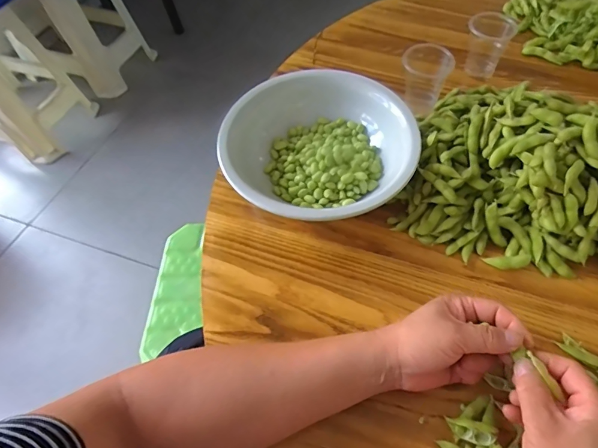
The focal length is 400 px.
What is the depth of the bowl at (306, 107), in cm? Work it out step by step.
Edges: (216, 145), (421, 145)
Actual size ≈ 23.7 cm
Apparent size = 421 − 216 = 205 px
Depth = focal length × actual size / apparent size = 400 × 23.7 / 205 = 46.2 cm
